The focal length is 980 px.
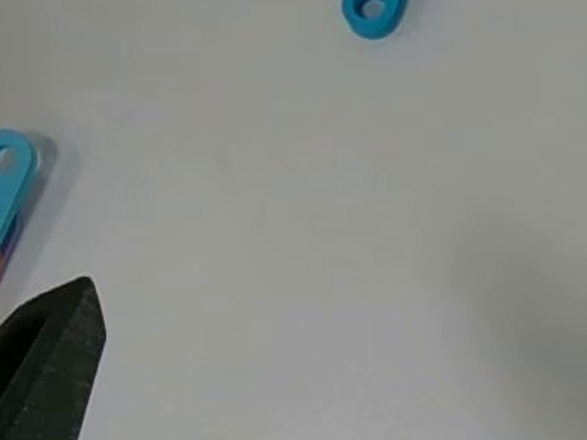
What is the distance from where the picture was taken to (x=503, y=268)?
0.282 m

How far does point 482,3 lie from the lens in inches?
12.01

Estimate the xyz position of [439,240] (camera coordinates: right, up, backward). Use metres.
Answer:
(0.044, -0.006, -0.290)

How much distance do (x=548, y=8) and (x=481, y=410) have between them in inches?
4.86

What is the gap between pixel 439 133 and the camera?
0.979ft

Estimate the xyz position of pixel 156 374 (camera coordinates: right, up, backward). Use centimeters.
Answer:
(-4.2, -4.8, -30.5)

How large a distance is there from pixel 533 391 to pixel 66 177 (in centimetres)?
16.6

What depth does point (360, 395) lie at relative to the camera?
0.285 meters

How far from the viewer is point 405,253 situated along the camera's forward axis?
0.292 metres

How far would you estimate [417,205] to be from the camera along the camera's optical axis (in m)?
0.295

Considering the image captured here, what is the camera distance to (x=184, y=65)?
329 mm

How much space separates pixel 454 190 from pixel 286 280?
5.8 cm

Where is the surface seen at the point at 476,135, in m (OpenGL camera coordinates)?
(0.056, 0.025, -0.295)

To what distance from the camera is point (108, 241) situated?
0.321m

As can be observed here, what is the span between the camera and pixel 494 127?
29.4 centimetres
